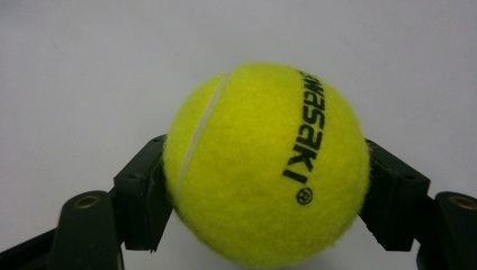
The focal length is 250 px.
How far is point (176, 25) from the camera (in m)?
0.189
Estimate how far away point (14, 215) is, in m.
0.142
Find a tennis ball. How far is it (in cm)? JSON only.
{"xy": [267, 154], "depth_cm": 5.9}
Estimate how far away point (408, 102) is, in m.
0.168
